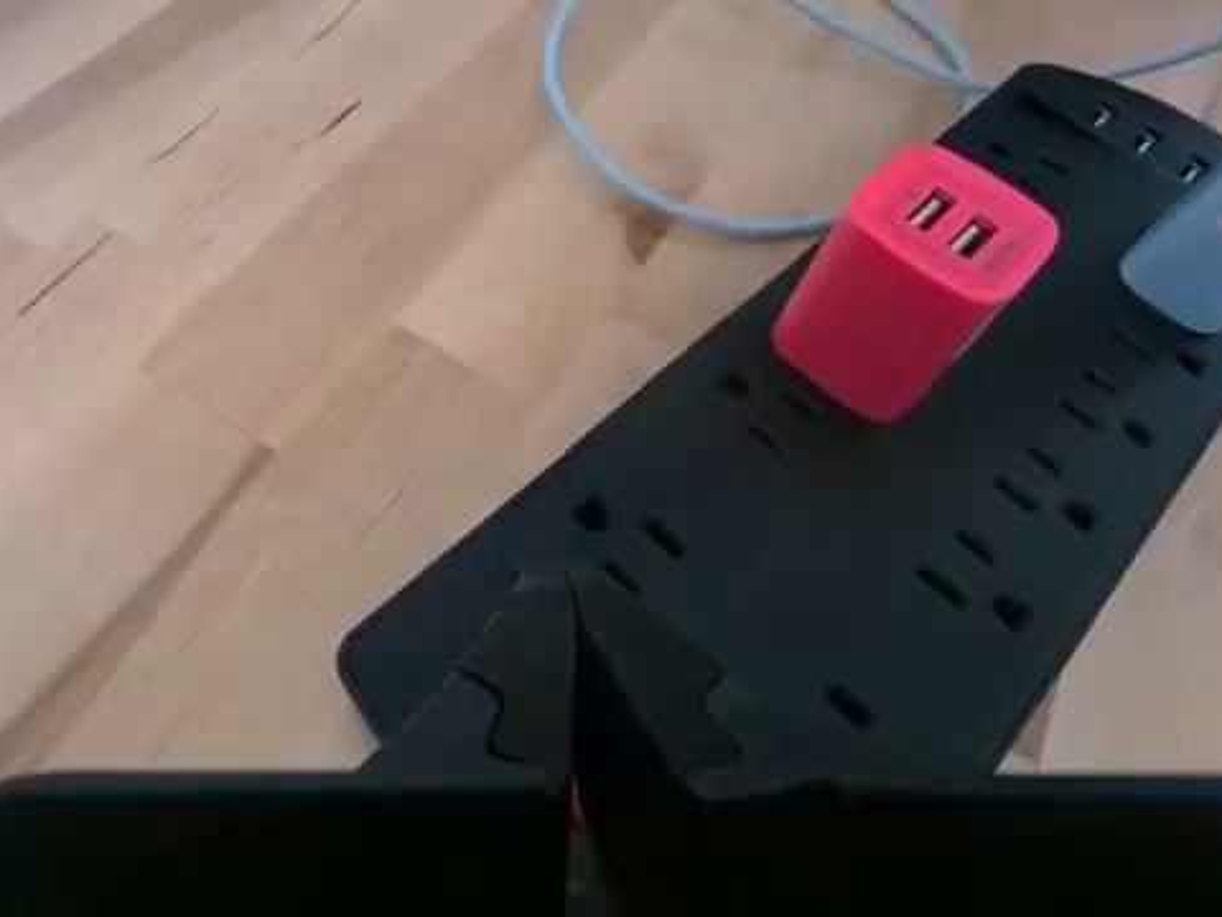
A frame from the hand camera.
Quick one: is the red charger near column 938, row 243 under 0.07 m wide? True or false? true
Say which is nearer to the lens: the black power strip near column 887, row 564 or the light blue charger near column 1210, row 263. black power strip
